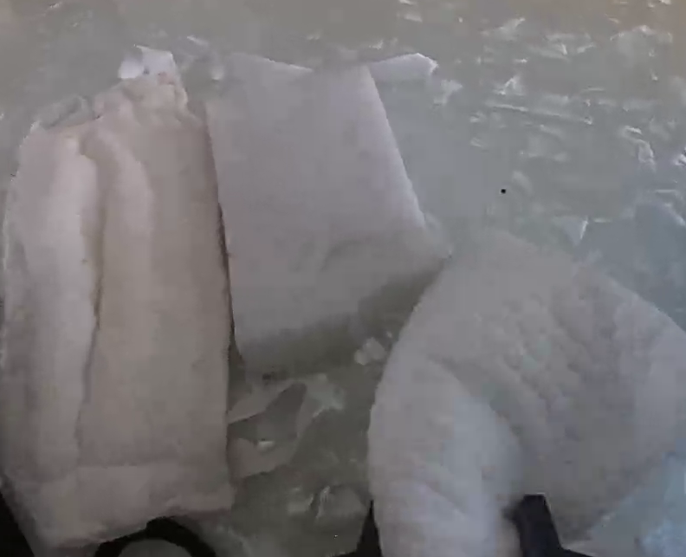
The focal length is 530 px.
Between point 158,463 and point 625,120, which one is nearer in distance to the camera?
point 158,463

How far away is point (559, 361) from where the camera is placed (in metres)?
0.096

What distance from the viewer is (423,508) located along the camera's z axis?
0.086 m

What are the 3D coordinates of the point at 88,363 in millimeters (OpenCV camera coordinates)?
(-65, 18, 123)

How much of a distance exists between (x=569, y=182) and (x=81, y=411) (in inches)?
5.62

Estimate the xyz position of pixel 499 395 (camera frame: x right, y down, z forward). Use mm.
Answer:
(30, 22, 98)

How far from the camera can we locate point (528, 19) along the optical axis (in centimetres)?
17.7

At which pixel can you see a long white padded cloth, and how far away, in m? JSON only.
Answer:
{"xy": [107, 351], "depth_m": 0.124}

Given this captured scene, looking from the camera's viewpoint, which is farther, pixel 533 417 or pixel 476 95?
pixel 476 95

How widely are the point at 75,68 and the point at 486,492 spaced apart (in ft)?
0.704

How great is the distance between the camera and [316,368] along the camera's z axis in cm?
12.0

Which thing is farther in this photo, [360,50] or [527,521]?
[360,50]

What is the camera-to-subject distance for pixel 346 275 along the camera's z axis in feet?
0.415

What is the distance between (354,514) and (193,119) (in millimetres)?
124

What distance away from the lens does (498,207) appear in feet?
0.448

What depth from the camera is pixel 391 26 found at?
6.98 inches

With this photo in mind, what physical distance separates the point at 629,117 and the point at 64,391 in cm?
18.4

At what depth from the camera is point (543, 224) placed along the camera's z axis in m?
0.133
